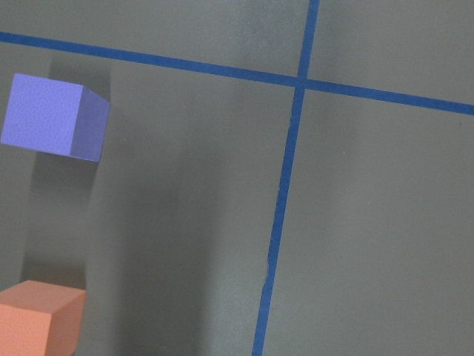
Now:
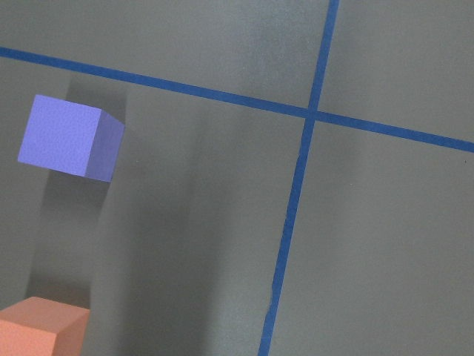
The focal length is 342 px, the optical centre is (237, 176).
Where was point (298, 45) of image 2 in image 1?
[284, 11]
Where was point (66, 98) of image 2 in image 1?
[47, 76]
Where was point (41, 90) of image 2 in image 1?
[20, 70]
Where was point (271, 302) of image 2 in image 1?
[267, 275]
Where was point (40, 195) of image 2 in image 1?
[28, 178]
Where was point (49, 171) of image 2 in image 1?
[36, 154]
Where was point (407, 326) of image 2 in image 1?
[405, 293]
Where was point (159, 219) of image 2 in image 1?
[151, 197]
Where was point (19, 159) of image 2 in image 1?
[2, 141]
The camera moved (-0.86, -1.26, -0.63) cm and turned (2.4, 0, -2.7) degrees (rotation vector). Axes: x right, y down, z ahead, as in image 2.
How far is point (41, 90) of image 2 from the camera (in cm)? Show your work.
In image 1: (20, 70)
Lens distortion: small
Corrected for the turn = (20, 70) rotated by (-2.4, 0, 2.7) degrees = (28, 76)
Shift in y = 76 - 90 = -14 px
Pixels from centre = 76 - 176 = -100 px
Depth = (focal length * move down - pixels from centre * move ahead) / shift = (342 * (-1.26) - (-100) * (-0.63)) / (-14) = (-430.92 - 63) / (-14) = -493.92 / (-14) = 35.3 cm
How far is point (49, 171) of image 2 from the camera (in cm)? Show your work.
In image 1: (36, 154)
Lens distortion: small
Corrected for the turn = (36, 154) rotated by (-2.4, 0, 2.7) degrees = (37, 159)
Shift in x = 37 - 49 = -12 px
Pixels from centre = 37 - 237 = -200 px
Depth = (focal length * move right - pixels from centre * move ahead) / shift = (342 * (-0.86) - (-200) * (-0.63)) / (-12) = (-294.12 - 126) / (-12) = -420.12 / (-12) = 35.0 cm
